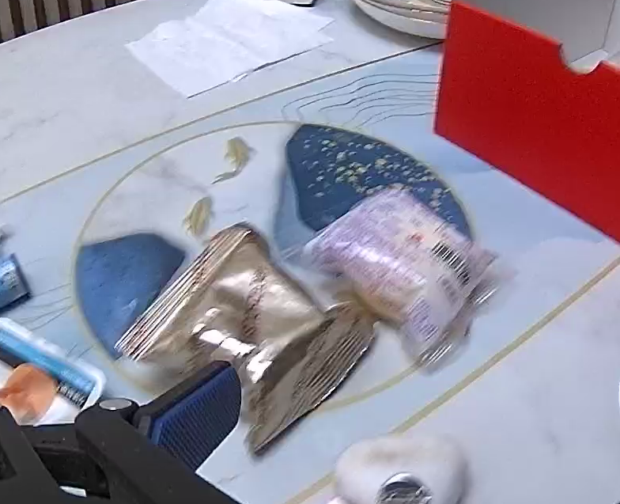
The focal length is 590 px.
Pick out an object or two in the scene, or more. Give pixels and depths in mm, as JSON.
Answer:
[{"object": "orange-blue sachet", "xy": [34, 369], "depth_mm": 273}, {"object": "purple snack packet", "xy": [406, 275], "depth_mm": 286}, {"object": "red box", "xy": [564, 139], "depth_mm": 349}, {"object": "metal emblem", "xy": [403, 480], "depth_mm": 219}]

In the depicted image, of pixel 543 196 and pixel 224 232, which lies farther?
pixel 543 196

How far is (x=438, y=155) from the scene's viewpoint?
1.385 ft

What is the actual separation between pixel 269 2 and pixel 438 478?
54.5cm

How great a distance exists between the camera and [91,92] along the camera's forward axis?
1.644 ft

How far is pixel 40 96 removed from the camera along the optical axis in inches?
19.75

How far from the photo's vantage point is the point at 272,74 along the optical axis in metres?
0.513

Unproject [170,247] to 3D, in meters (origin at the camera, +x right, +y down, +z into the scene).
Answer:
(-0.087, -0.002, 0.360)

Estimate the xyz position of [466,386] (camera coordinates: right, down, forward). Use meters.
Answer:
(0.076, 0.068, 0.283)

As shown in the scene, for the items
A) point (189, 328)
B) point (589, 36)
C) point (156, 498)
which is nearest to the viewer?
point (156, 498)

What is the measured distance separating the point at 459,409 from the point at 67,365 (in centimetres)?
19.4

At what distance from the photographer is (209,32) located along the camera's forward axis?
0.571m

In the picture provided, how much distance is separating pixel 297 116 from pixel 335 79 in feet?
0.232

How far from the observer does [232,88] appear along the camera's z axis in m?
0.497

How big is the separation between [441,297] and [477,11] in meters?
0.197

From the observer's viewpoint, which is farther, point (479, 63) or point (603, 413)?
point (479, 63)

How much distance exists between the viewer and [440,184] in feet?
1.303

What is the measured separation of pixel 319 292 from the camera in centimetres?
32.9
